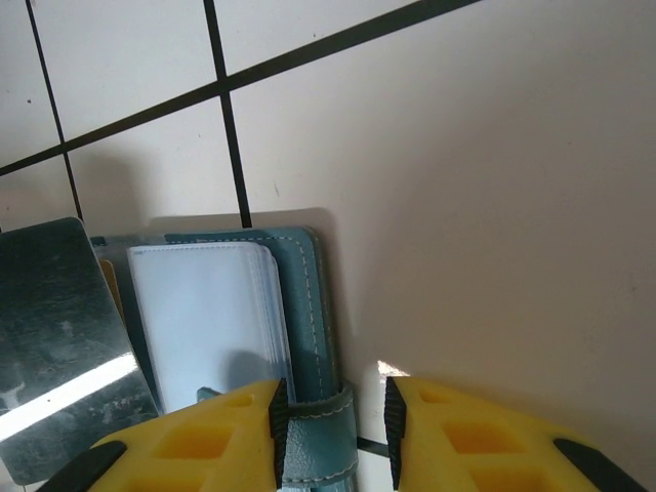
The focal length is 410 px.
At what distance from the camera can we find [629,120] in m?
0.063

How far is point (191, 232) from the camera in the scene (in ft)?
0.431

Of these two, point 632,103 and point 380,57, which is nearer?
point 632,103

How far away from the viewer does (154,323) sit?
0.440ft

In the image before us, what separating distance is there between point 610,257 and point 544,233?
0.011 metres

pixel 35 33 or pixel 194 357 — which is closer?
pixel 194 357

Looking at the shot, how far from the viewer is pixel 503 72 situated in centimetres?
7.2

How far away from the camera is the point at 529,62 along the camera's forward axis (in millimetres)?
69

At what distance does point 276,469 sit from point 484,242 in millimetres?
62

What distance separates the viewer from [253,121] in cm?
10.7

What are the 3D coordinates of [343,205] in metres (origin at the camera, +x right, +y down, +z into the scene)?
(0.004, -0.011, 0.097)

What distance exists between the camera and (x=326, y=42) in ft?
0.295

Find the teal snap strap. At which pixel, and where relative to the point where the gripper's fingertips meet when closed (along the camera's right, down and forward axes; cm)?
(320, 444), offset (-0.4, 1.3, 0.5)

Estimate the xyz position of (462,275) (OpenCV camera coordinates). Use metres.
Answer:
(0.028, 0.005, 0.084)

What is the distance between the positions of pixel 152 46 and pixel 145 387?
0.359 feet

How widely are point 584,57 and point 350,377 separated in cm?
8.5

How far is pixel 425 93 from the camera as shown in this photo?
8.0cm

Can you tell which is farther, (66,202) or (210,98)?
(66,202)
